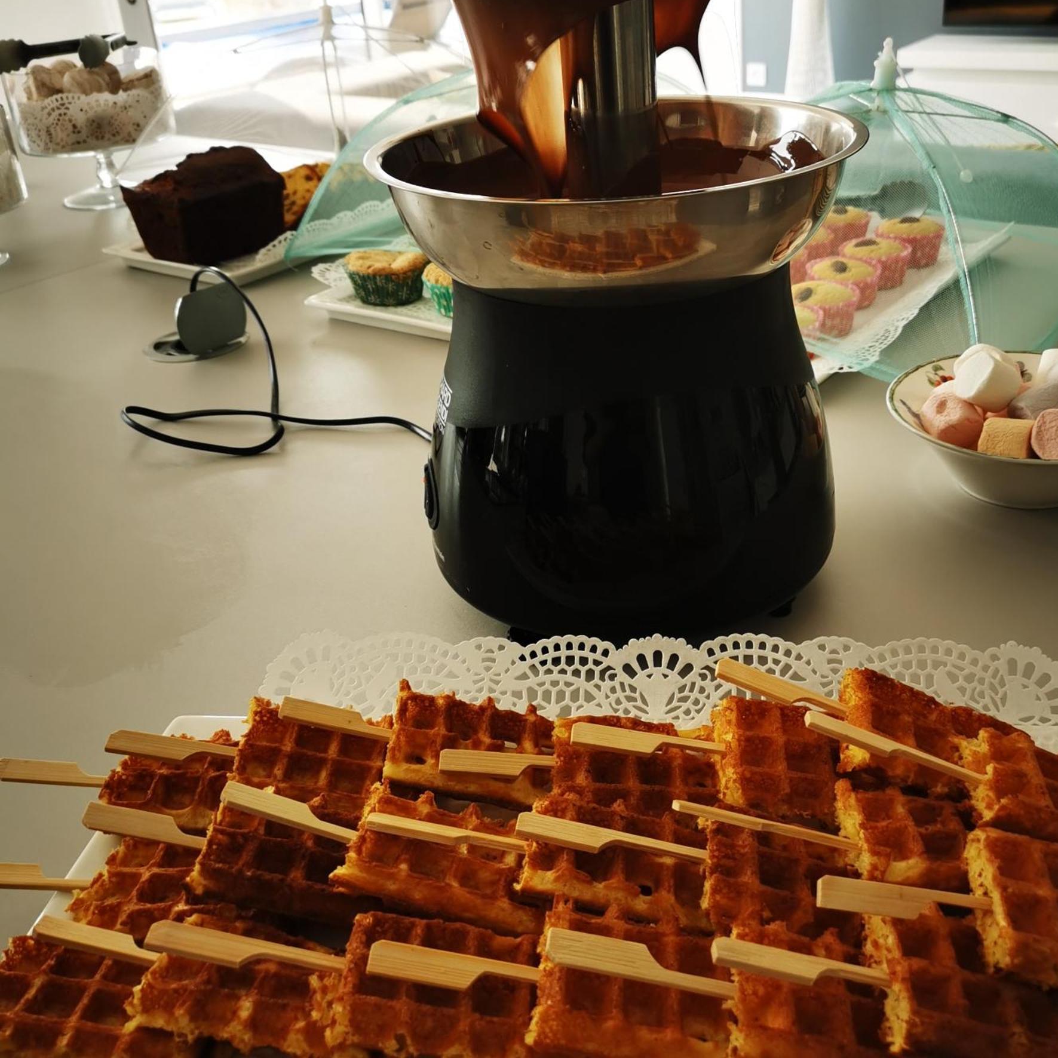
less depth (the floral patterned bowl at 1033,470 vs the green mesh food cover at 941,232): floral patterned bowl
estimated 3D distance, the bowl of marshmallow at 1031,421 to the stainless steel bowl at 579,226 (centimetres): 31
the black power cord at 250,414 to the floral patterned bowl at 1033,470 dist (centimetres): 48
